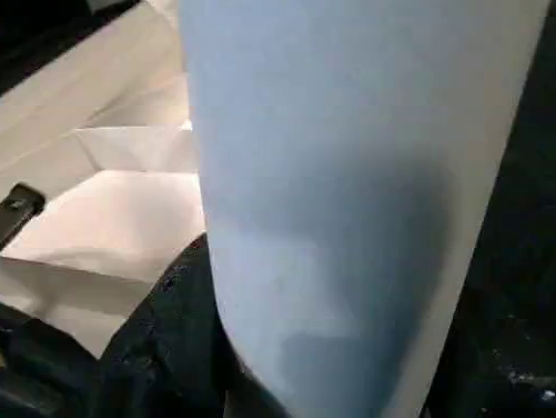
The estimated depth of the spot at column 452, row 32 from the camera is 4.5 cm.
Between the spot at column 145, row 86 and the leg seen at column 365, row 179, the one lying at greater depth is the spot at column 145, row 86.
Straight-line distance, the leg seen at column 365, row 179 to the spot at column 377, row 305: 1.9 cm.
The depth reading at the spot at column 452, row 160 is 5.2 cm.
